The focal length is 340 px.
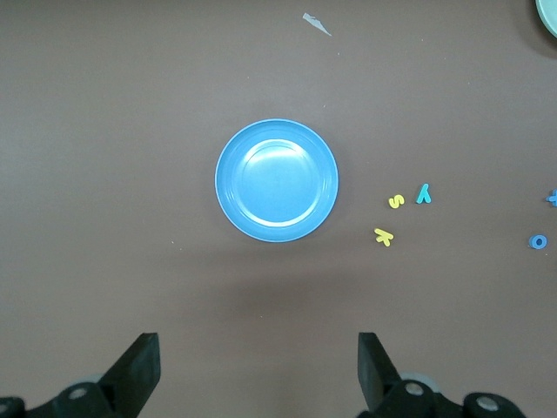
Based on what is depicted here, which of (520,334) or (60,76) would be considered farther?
(520,334)

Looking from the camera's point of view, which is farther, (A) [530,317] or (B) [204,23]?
(A) [530,317]

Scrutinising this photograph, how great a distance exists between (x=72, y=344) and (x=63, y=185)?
288 millimetres

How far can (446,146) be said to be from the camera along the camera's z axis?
55.5cm

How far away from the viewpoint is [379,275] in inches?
22.96

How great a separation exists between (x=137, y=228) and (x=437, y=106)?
542 millimetres

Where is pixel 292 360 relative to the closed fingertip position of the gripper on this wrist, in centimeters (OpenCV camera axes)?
(3.1, 20.4, 44.0)

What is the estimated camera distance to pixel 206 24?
53.5 cm

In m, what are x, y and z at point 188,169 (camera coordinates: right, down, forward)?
(-0.155, -0.073, 0.564)

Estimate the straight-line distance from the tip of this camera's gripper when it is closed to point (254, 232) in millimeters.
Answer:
397

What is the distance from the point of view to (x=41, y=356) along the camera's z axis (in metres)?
0.609

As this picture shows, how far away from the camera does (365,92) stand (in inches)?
21.47

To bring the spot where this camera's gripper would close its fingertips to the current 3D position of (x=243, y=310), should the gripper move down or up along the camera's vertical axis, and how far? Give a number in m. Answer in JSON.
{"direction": "down", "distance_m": 0.109}

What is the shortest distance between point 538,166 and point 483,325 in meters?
0.287

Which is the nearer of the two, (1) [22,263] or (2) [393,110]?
(2) [393,110]

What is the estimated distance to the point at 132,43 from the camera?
540 mm

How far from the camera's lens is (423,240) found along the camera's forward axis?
574 mm

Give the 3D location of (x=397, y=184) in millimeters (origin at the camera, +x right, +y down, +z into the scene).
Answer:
(194, -48, 563)

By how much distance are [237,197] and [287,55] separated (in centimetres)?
24.3

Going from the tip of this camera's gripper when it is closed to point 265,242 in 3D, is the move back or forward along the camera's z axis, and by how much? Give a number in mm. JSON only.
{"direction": "forward", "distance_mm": 414}

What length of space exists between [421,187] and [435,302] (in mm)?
204

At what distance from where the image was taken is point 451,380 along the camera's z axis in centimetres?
60.5

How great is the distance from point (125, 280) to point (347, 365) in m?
0.423

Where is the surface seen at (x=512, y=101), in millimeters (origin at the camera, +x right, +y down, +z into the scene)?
(376, -182, 544)

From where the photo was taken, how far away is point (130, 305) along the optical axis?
595 mm
